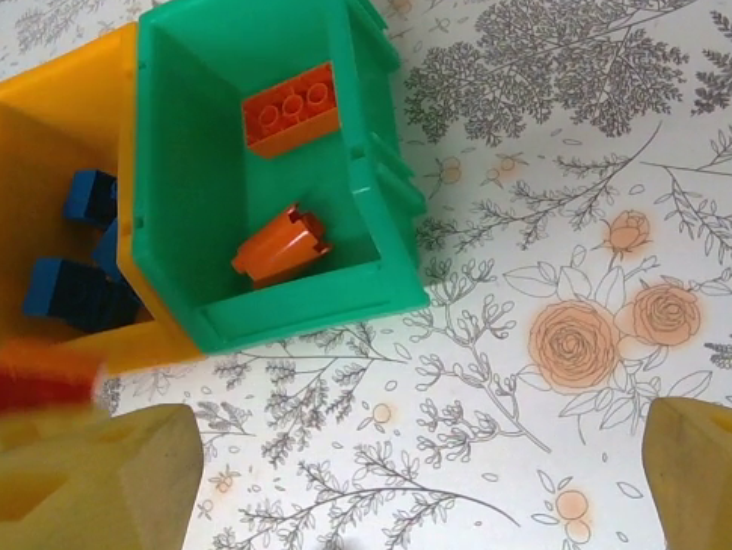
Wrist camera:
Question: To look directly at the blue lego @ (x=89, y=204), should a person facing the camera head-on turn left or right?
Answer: right

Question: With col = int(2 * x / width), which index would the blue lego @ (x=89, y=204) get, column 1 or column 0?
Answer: column 0

